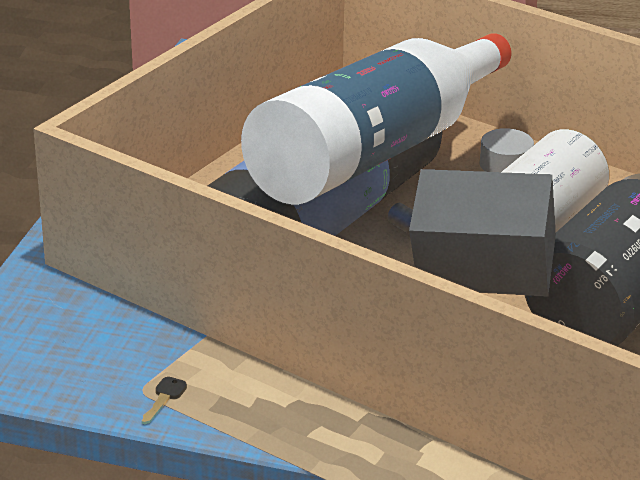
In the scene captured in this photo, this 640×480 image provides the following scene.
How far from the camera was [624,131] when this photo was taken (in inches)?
58.41

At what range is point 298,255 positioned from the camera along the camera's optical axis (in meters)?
1.208

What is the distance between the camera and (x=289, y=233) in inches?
47.38

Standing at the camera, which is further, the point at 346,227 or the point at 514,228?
the point at 346,227

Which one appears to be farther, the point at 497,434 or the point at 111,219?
the point at 111,219

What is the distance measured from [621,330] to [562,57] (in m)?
0.321

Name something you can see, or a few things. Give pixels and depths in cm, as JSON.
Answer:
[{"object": "block", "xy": [485, 230], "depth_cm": 118.8}, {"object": "bottle", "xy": [362, 115], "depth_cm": 126.2}]

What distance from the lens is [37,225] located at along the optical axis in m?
1.425

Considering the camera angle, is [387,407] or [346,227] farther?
[346,227]

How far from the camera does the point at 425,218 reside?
120.2 cm

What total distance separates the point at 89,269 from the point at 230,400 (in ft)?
0.592

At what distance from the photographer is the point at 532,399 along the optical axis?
114.1 centimetres

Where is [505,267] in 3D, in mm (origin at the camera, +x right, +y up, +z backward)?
(126, -19, -1209)

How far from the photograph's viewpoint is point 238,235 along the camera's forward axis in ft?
4.049

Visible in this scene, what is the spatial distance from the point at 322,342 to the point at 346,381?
0.032 metres

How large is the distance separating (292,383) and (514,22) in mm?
416

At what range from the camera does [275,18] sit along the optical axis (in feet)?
4.966

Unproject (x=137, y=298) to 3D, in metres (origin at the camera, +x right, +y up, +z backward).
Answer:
(-0.136, -0.044, -1.331)
